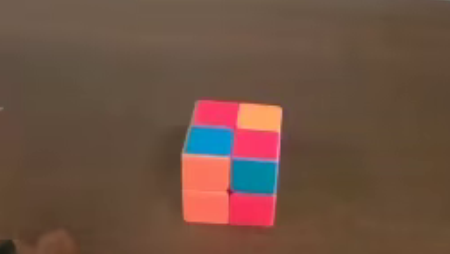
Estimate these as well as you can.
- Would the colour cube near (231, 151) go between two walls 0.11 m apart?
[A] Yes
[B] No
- A
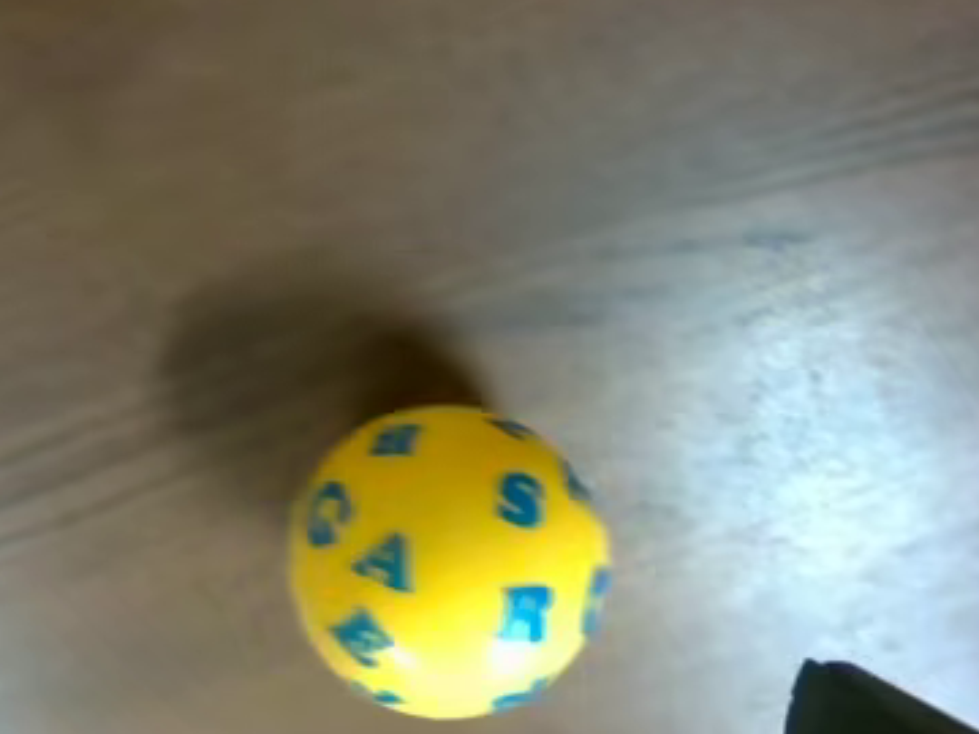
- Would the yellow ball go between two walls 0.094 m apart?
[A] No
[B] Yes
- B
